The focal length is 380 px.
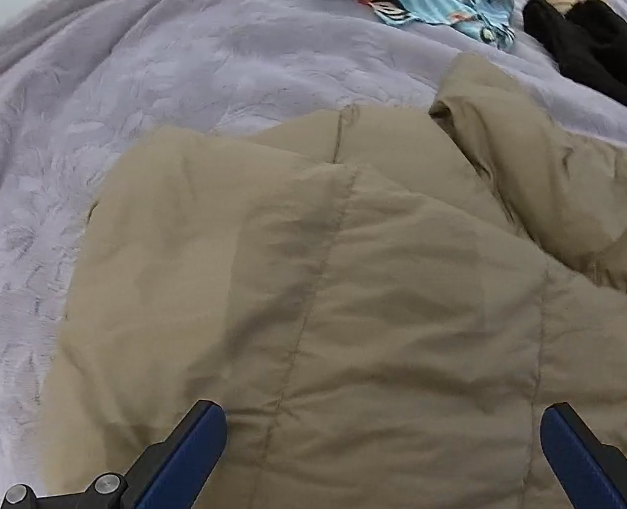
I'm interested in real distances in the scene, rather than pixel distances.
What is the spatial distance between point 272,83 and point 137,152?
5.73 inches

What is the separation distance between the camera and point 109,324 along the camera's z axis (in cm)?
12.5

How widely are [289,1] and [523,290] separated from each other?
38.6cm

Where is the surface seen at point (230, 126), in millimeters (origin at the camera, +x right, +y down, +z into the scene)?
(-59, -88, 243)

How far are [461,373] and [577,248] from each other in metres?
0.11

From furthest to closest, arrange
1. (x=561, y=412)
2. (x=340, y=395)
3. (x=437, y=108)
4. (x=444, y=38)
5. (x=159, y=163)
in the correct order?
1. (x=444, y=38)
2. (x=437, y=108)
3. (x=159, y=163)
4. (x=340, y=395)
5. (x=561, y=412)

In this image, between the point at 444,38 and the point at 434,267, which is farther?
the point at 444,38

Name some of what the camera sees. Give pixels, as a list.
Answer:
- bed (11, 171)

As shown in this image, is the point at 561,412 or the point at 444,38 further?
the point at 444,38

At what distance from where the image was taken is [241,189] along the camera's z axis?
152 millimetres

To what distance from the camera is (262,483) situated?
0.11 meters

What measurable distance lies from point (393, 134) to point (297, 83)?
4.61 inches

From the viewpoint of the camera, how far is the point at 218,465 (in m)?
0.11

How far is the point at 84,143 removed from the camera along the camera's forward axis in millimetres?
236

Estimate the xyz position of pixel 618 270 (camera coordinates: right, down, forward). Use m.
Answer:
(0.177, 0.005, 0.168)

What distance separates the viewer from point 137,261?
13.5cm

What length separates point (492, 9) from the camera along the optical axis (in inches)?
15.15

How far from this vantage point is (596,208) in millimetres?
167
